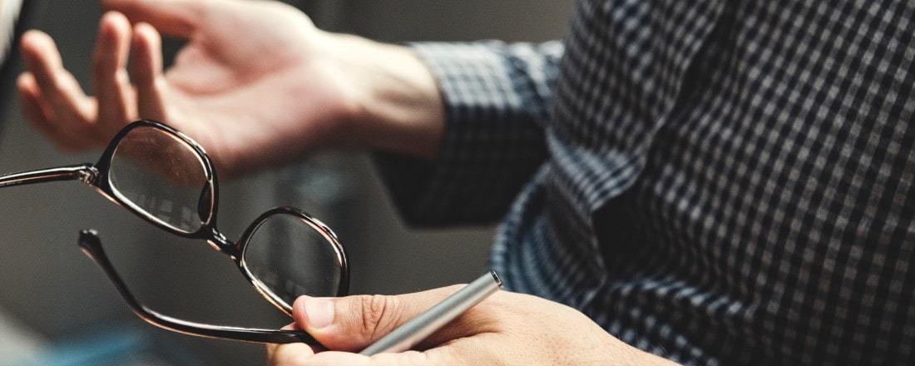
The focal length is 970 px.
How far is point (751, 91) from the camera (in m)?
0.60
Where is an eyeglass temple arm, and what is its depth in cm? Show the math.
Position in the image: (175, 323)
Endpoints: (80, 246), (319, 345)
Size in the image = √((319 - 80)² + (345 - 246)²) = 259 px
Actual size ≈ 11.4 cm
Distance = focal length × actual size / size in the image = 970 × 11.4 / 259 = 42.7 cm
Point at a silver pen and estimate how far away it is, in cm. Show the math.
Position in the image: (436, 317)
Endpoints: (366, 355), (497, 278)
Size in the image = √((497 - 366)² + (355 - 278)²) = 152 px
Actual size ≈ 6.5 cm
Distance = focal length × actual size / size in the image = 970 × 6.5 / 152 = 41.5 cm
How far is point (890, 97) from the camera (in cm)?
52.7
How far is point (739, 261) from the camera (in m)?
0.58
